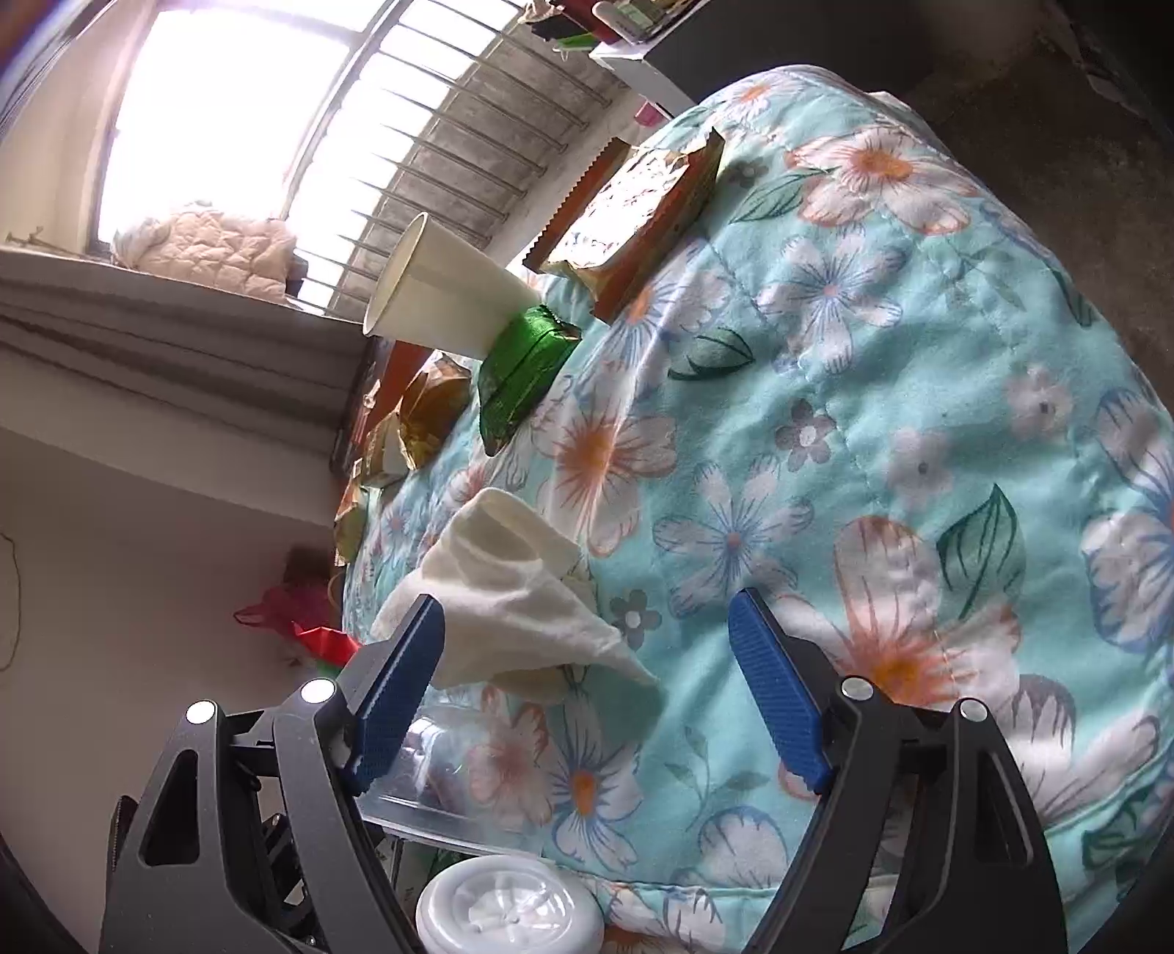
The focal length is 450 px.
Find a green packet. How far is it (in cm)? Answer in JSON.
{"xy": [523, 362], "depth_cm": 21.1}
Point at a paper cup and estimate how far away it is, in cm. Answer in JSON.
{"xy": [442, 296], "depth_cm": 20.5}
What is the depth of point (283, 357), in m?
1.147
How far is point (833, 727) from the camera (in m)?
0.063
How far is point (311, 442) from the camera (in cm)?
129.4
